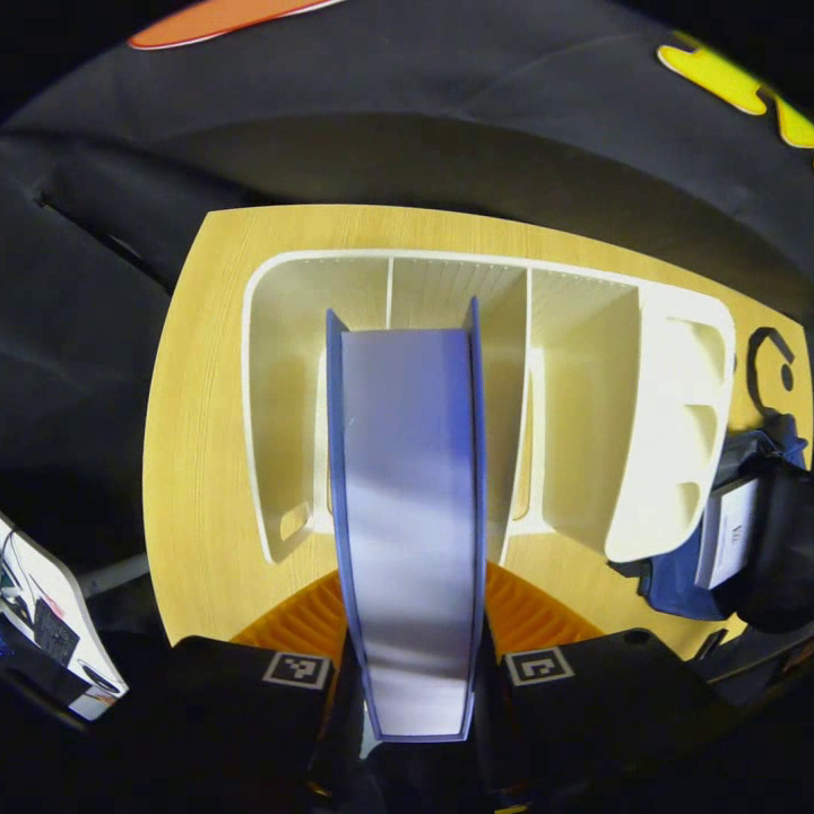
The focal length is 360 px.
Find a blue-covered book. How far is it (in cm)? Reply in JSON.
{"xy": [410, 509], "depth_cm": 10.0}
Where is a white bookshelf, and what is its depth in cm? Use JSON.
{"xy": [670, 430], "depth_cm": 21.1}
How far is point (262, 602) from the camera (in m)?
0.321
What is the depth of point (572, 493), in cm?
28.9
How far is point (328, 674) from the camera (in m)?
0.061
